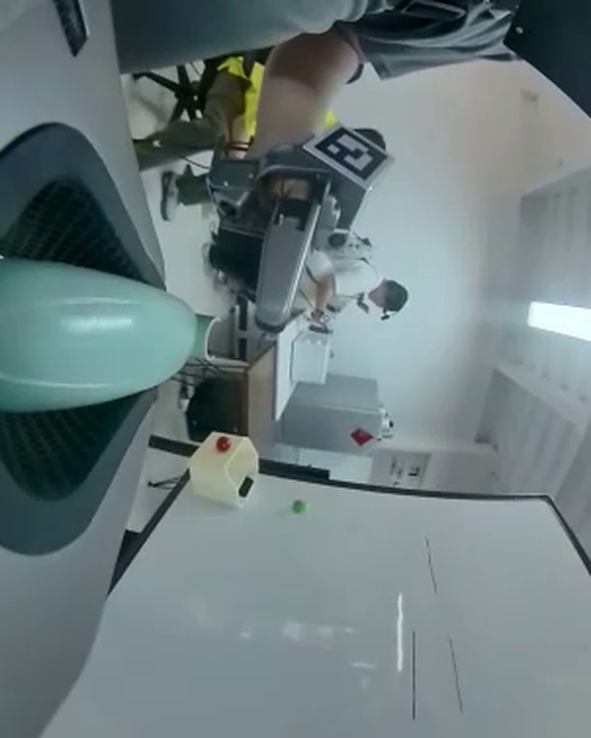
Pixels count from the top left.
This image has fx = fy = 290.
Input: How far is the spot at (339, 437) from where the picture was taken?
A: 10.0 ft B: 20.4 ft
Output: A: 10.0 ft
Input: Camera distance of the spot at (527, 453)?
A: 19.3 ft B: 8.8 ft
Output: B: 8.8 ft
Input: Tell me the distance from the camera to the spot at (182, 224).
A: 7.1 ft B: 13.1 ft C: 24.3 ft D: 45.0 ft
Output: A: 7.1 ft
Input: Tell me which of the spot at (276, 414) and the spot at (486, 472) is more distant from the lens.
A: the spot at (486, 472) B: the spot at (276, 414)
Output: A: the spot at (486, 472)
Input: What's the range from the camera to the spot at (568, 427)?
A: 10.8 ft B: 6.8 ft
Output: B: 6.8 ft
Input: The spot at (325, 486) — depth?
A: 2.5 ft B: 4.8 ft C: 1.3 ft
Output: A: 2.5 ft
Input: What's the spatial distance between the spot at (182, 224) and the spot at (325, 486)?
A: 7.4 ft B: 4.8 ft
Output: A: 7.4 ft
